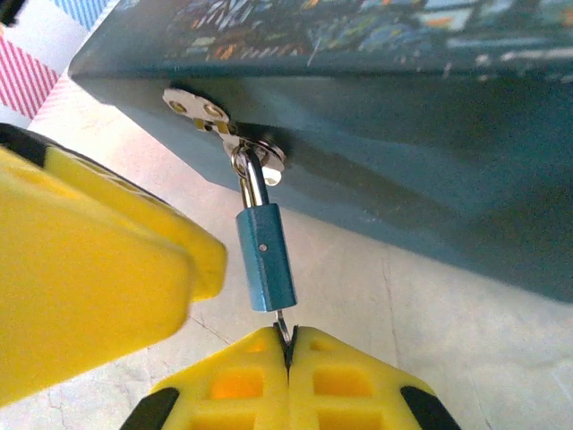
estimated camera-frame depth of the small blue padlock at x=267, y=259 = 0.082 meters
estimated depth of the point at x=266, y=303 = 0.080 meters
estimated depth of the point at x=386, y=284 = 0.122 meters
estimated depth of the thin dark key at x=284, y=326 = 0.088 meters
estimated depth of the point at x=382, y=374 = 0.067 meters
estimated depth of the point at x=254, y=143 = 0.094 meters
